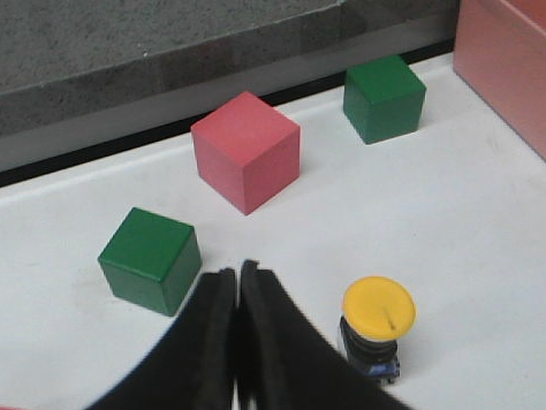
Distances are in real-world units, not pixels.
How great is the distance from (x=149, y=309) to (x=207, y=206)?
100 mm

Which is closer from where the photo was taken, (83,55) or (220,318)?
(220,318)

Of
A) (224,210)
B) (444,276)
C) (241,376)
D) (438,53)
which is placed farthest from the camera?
(438,53)

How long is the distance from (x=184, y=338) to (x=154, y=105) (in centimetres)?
41.5

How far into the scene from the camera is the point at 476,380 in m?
0.365

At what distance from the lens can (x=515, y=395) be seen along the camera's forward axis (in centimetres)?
35.9

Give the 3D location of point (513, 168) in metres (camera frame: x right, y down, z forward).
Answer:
(0.193, -0.030, 0.471)

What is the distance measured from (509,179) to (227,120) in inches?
9.01

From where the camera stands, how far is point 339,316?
1.298 feet

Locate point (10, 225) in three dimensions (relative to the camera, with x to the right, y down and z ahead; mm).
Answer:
(-212, 16, 448)

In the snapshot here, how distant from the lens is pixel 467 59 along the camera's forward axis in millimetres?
520

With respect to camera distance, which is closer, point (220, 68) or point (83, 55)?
point (83, 55)

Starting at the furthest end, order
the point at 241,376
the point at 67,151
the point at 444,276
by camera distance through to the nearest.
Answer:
the point at 67,151 > the point at 444,276 > the point at 241,376

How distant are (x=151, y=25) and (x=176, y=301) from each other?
0.730 feet

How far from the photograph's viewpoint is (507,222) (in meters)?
0.438

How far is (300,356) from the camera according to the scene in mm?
84

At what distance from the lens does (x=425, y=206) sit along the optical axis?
1.480ft

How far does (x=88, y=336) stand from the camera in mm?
388

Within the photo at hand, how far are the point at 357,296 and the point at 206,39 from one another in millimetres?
236

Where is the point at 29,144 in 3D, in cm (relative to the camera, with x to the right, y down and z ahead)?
(-20.6, -5.1, 46.5)

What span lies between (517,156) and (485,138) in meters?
0.029

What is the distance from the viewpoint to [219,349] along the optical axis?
0.288ft

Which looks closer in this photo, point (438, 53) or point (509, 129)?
point (509, 129)
